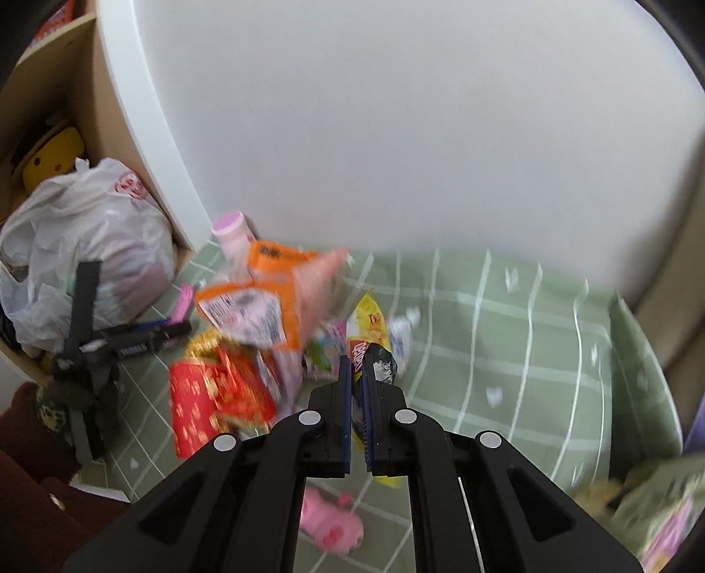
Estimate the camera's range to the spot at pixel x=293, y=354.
0.206 meters
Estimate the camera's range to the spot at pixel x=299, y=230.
0.329 meters
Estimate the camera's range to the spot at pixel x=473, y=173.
0.183 meters
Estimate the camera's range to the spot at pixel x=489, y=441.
0.067 meters
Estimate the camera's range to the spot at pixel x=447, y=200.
0.211 meters
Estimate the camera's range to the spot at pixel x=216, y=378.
0.181 meters
